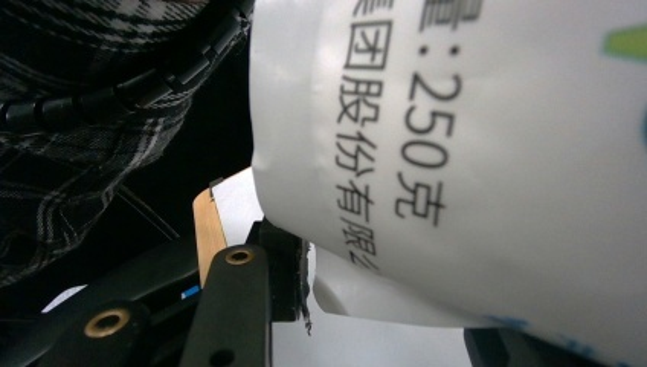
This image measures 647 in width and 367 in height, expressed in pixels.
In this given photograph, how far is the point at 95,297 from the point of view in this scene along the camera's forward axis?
390mm

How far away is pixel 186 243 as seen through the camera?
1.345 feet

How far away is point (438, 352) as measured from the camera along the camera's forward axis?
0.17 metres

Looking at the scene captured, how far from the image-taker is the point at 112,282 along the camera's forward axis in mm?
402

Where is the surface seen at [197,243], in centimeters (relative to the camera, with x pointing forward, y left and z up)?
(38.7, 14.6, -7.1)

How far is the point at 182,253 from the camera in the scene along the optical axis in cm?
39.9

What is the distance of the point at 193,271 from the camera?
37.0cm

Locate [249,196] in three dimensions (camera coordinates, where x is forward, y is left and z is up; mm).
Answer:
(379, 84, -15)

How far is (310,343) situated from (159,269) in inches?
10.47

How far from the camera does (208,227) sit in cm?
39.2

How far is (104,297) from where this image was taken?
0.39 metres

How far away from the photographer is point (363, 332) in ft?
0.63

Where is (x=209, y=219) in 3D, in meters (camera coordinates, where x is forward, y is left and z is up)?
(0.399, 0.136, -0.044)
